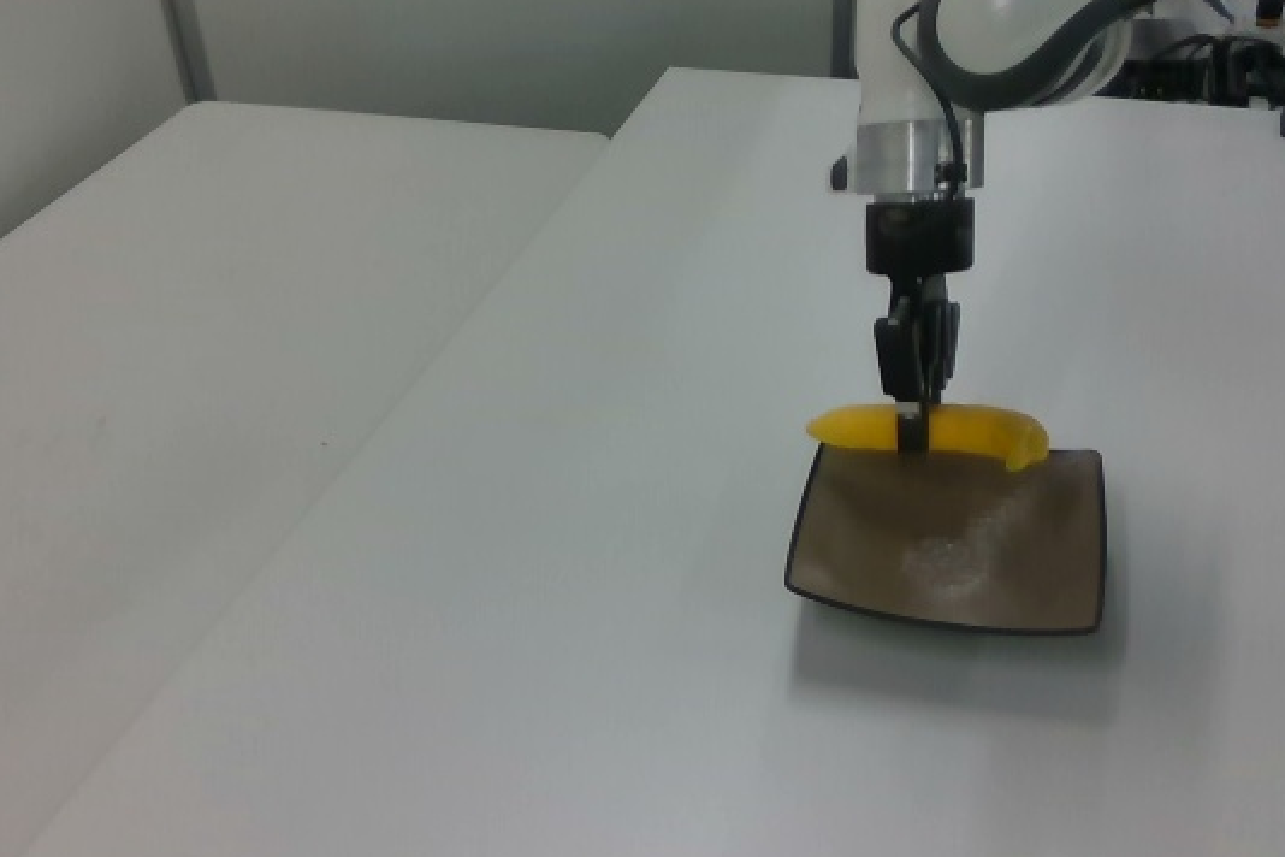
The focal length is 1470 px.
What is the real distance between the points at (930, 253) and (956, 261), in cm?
2.1
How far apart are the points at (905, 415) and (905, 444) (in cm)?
2.3
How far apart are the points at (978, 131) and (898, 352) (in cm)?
16.0
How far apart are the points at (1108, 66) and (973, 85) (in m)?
0.12
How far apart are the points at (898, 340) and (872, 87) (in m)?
0.17
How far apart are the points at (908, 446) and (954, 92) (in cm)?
26.3
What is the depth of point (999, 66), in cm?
87.1
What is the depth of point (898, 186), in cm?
100.3
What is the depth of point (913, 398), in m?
1.04
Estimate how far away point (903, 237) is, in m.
1.01
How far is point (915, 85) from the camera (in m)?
0.99
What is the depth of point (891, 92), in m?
1.00
